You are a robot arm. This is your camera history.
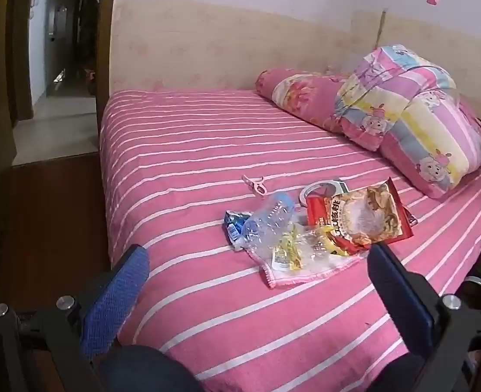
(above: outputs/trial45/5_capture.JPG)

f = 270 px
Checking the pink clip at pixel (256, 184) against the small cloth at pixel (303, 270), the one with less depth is the small cloth.
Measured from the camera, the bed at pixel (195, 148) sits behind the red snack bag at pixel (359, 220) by 11 inches.
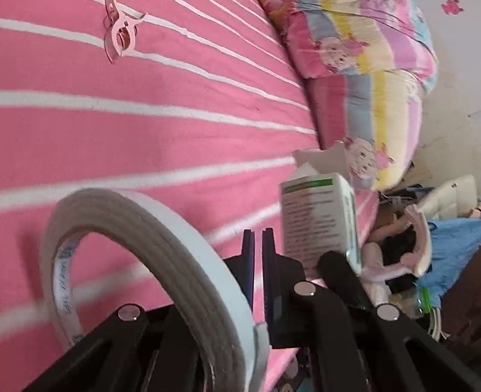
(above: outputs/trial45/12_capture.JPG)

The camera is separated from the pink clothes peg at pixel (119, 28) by 8 inches.
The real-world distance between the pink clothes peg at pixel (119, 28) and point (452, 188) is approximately 56 inches.
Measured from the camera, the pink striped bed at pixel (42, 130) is 6 inches away.
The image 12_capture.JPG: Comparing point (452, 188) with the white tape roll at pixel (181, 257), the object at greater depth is point (452, 188).
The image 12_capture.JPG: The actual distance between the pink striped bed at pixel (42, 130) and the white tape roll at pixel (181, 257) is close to 6 inches.
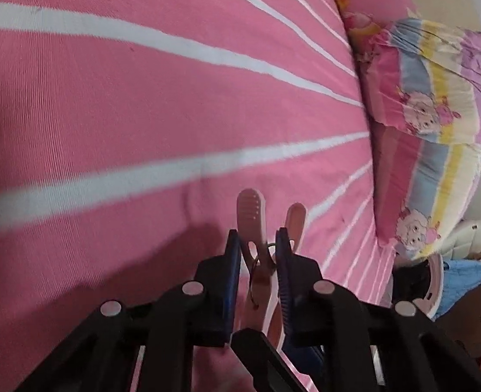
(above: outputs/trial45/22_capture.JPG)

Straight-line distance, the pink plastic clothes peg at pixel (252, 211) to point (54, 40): 4 inches.
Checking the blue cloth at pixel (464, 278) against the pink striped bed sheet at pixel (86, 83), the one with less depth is the pink striped bed sheet.
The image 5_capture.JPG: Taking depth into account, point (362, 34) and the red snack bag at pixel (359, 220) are 89 inches apart.
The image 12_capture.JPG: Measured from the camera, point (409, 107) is 22 inches away.
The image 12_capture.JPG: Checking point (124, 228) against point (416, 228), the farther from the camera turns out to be point (416, 228).
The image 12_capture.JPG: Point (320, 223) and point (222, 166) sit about 7 inches from each other.
